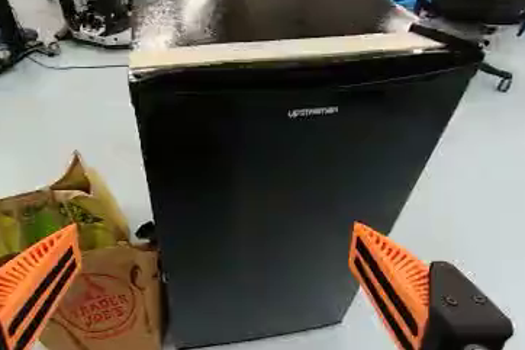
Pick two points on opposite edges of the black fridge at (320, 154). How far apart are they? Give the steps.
Actual size ≈ 43.8 cm
Endpoints: (146, 167), (434, 146)
Size in pixels = sqrt((434 - 146)^2 + (167 - 146)^2) = 289 px
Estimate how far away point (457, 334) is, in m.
0.108
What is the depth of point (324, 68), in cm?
42.6
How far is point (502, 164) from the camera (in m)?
1.423
